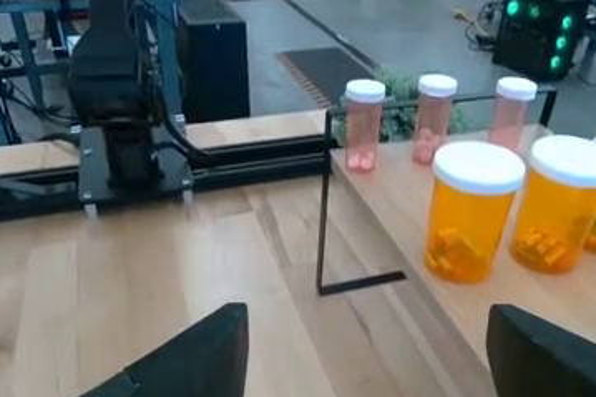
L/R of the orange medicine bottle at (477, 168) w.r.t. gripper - Right
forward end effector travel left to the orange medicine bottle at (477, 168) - 6.8 in
